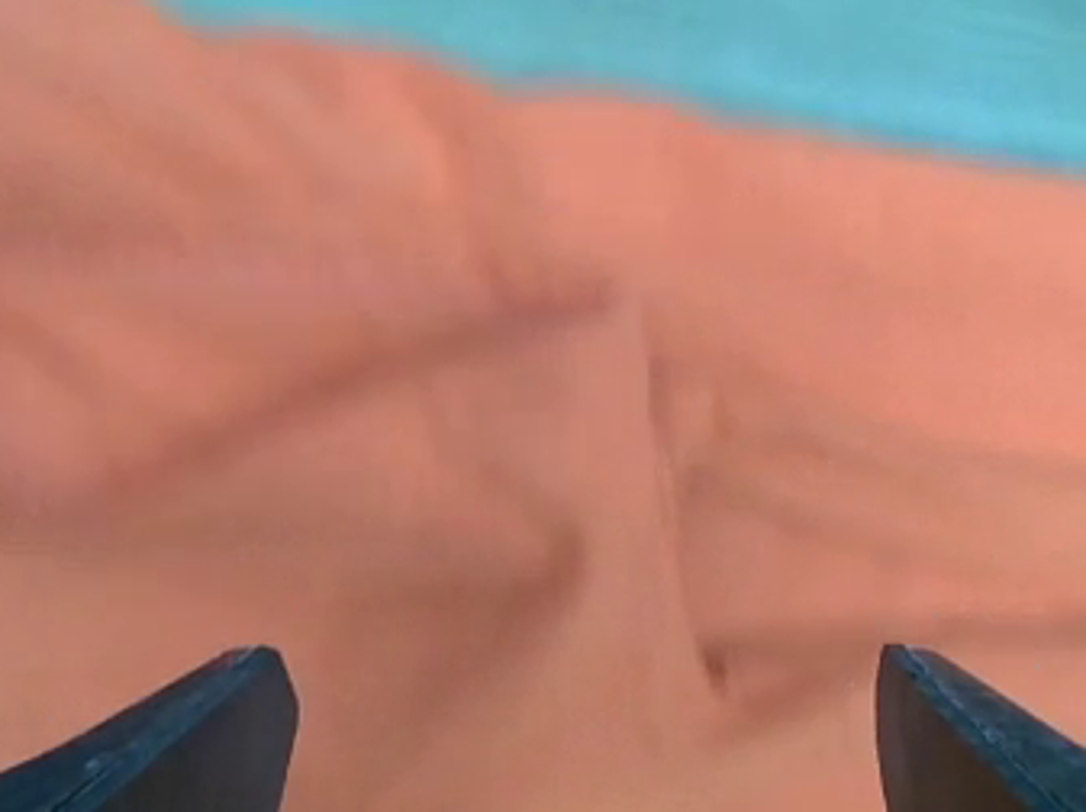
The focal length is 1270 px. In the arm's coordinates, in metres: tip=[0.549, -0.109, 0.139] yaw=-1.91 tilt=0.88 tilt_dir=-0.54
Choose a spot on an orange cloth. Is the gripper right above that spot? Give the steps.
Orange cloth: at (66, 346)
Spot straight below the gripper: (472, 597)
Offset right in the image ≈ -0.077 m
Offset up in the image ≈ 0.050 m
Image right, in the arm's axes = (cos(yaw), sin(yaw)) = (cos(-1.91), sin(-1.91)) = (-0.333, -0.943)
Image up, in the arm's axes = (-sin(yaw), cos(yaw)) = (0.943, -0.333)
Move = offset right · image right + offset up · image up = -0.077 · (-0.333, -0.943) + 0.050 · (0.943, -0.333) = (0.073, 0.056) m
Target = tip + move = (0.549, -0.109) + (0.073, 0.056) = (0.622, -0.053) m
Distance to move = √(0.073² + 0.056²) = 0.092 m
Lined up (within 0.02 m)? 0.092 ≥ 0.02, so no
